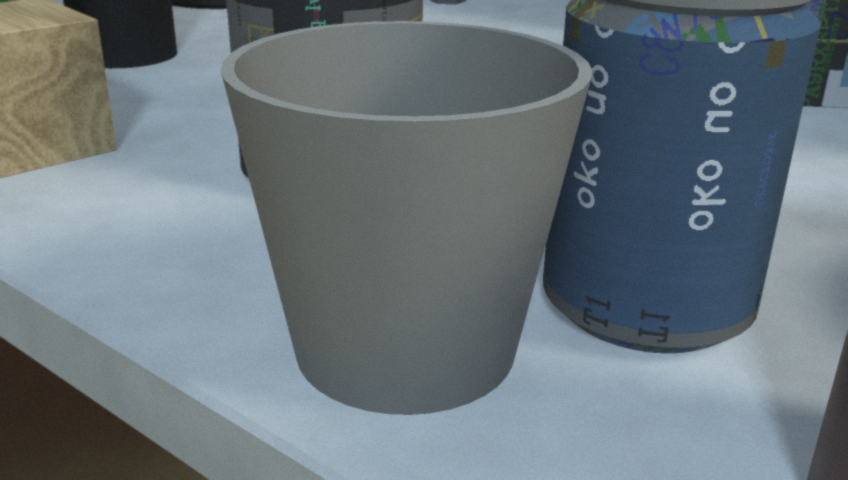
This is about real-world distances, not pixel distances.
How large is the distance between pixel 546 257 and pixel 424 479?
0.09 meters

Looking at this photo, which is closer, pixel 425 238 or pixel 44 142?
pixel 425 238

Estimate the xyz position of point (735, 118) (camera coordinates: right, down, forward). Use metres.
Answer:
(0.074, -0.029, 0.208)

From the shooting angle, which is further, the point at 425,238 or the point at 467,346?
the point at 467,346

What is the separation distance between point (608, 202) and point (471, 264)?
0.05 m

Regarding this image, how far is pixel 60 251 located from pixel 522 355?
0.530 ft

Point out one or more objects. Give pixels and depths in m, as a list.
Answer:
- cup (405, 198): 0.181 m

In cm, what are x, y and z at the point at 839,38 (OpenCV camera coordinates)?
(20.7, -10.0, 43.3)

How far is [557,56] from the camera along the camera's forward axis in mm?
222

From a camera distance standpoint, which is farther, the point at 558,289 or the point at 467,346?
the point at 558,289

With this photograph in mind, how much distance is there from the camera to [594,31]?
0.702ft

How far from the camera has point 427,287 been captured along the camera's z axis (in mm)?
195

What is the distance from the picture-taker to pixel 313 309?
8.18 inches

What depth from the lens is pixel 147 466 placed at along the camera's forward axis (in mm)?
1121

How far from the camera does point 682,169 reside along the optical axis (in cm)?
21.4

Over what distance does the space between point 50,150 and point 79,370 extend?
0.429 ft

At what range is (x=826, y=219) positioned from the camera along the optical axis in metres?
0.33

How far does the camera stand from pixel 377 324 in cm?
20.2
